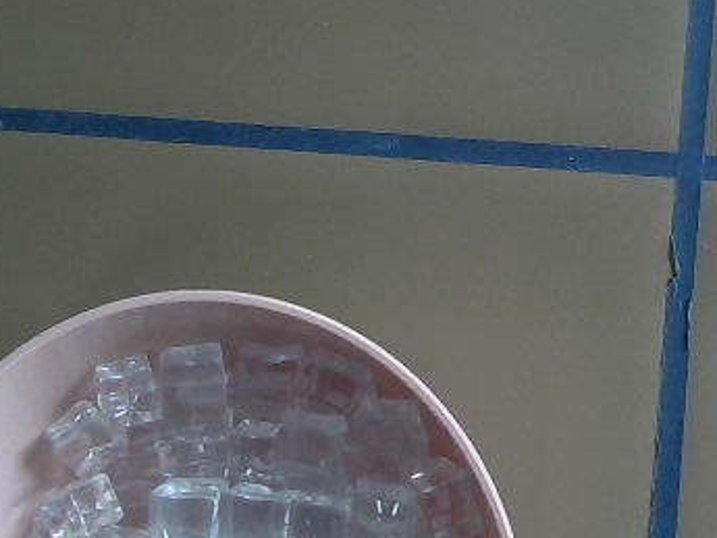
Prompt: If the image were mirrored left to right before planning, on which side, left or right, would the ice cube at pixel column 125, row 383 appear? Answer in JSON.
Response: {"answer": "right"}

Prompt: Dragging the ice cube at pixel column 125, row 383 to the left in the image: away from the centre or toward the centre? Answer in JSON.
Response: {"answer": "away from the centre"}

